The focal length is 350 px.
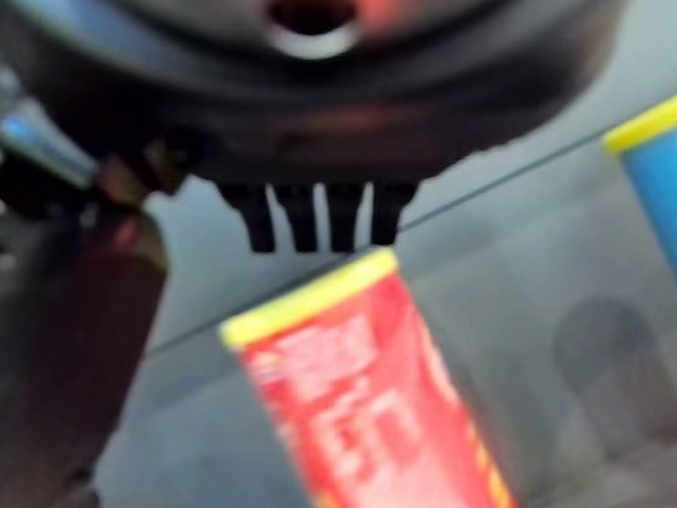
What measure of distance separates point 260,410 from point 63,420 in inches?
7.86

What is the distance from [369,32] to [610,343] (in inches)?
11.46

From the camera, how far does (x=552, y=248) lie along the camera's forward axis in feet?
0.837

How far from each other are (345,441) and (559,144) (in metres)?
0.259

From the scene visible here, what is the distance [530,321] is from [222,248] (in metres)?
0.232

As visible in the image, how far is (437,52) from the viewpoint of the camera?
0.158 feet

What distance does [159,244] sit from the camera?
0.074 metres

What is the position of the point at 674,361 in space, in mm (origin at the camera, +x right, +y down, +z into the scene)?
(237, 76, 245)

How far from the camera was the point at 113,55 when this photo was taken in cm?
4.4

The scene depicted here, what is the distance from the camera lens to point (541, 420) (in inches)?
9.63

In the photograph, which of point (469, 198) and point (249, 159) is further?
point (469, 198)

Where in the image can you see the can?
[369, 398]

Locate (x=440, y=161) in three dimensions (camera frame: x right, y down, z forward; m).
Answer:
(0.020, -0.018, 0.069)

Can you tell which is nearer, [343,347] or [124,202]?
[124,202]

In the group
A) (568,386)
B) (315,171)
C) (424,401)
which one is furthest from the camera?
(568,386)

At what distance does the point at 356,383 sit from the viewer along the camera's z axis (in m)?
0.129

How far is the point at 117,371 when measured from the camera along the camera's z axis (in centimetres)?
7.4

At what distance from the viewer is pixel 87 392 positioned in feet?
0.226
